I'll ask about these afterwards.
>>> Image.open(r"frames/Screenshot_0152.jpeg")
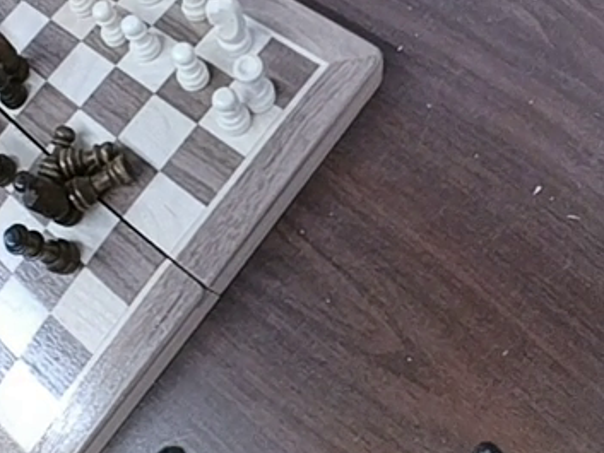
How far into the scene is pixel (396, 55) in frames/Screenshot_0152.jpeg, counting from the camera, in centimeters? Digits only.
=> 30.3
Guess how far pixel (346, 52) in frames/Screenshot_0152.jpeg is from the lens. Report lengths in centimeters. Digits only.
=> 27.8
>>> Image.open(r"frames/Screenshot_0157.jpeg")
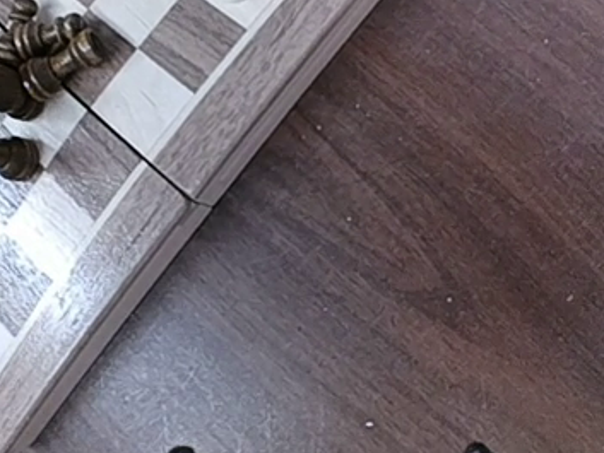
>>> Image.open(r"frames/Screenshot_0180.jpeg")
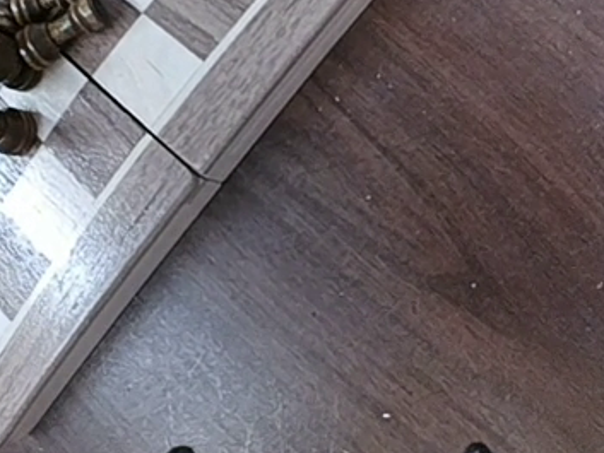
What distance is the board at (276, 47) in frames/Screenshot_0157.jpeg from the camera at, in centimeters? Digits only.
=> 19.5
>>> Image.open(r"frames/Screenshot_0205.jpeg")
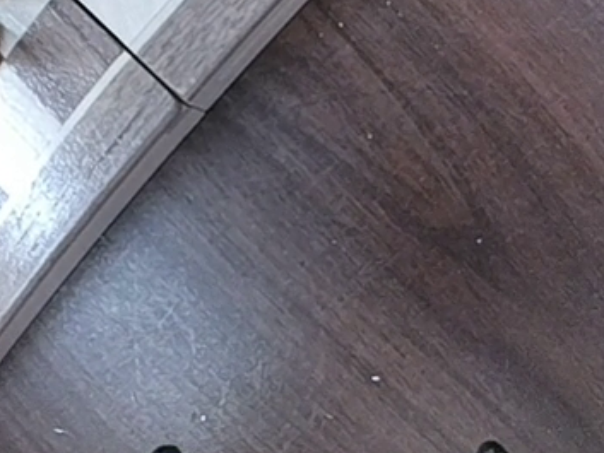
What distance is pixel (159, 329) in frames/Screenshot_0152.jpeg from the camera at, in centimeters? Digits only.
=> 25.4
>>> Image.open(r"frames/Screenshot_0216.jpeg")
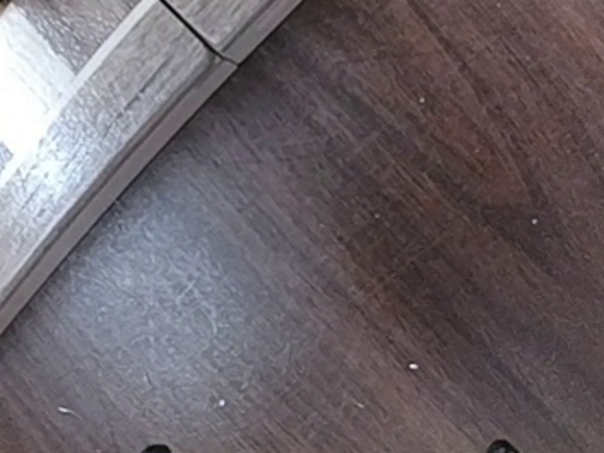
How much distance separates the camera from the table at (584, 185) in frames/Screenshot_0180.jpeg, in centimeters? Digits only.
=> 18.7
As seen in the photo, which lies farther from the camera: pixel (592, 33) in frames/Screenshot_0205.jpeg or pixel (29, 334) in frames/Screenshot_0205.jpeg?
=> pixel (29, 334) in frames/Screenshot_0205.jpeg
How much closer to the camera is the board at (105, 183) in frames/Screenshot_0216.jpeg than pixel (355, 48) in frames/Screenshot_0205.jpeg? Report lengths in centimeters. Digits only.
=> 2.9
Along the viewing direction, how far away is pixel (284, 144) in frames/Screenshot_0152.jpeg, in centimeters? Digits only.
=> 26.9
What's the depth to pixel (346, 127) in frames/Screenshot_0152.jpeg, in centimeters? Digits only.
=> 29.2
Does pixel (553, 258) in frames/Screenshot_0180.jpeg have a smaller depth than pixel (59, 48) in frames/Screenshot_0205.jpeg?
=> No.
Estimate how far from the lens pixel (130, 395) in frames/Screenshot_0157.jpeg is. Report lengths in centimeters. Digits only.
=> 22.4
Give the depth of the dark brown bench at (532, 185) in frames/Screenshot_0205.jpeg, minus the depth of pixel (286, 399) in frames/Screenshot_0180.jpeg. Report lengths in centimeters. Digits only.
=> -3.0
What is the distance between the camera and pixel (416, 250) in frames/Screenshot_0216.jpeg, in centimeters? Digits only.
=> 16.2
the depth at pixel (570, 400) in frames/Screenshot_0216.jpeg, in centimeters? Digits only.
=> 16.6
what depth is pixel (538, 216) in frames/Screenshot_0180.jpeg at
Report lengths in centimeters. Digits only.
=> 19.0
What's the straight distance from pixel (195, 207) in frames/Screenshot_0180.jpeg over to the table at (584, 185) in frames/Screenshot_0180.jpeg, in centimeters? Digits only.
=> 13.6
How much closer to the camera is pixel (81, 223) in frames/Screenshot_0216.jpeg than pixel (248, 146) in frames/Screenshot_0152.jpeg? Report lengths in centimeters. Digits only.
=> 11.4
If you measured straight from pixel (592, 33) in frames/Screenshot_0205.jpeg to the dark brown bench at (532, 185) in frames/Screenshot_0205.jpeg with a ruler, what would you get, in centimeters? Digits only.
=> 5.5
